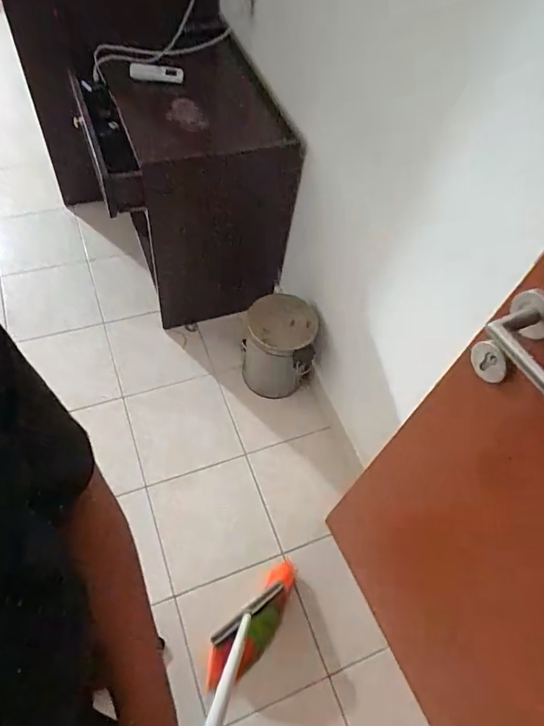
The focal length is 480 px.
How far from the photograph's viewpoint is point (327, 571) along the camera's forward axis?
1.261 metres

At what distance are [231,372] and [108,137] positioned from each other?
2.624 ft

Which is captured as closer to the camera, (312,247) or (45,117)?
(312,247)

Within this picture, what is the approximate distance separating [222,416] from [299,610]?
0.583m

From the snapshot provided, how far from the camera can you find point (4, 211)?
1.855 m

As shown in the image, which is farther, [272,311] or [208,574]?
[272,311]

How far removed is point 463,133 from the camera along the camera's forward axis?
21.58 inches

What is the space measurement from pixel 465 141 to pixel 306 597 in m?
1.098

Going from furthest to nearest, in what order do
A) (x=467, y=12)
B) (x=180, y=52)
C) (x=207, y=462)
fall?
1. (x=207, y=462)
2. (x=180, y=52)
3. (x=467, y=12)

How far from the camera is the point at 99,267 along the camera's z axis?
1.762 meters

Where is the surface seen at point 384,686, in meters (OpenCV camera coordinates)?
(0.267, 0.769, 1.140)

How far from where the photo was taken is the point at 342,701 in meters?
1.119

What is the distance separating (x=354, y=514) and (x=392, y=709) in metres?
0.436

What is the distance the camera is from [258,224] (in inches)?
46.08

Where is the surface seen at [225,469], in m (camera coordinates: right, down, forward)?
(-0.137, 0.313, 1.410)

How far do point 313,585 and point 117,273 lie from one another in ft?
4.043

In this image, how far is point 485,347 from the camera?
575mm

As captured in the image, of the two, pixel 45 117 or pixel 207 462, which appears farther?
pixel 45 117

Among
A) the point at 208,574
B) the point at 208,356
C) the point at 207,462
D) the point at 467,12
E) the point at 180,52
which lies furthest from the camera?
the point at 208,356

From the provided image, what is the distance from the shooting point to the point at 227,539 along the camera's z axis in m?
1.301

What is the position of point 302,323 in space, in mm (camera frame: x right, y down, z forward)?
(82, -105, 1281)

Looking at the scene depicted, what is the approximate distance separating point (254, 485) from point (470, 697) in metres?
0.718

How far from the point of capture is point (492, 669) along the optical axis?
3.591ft
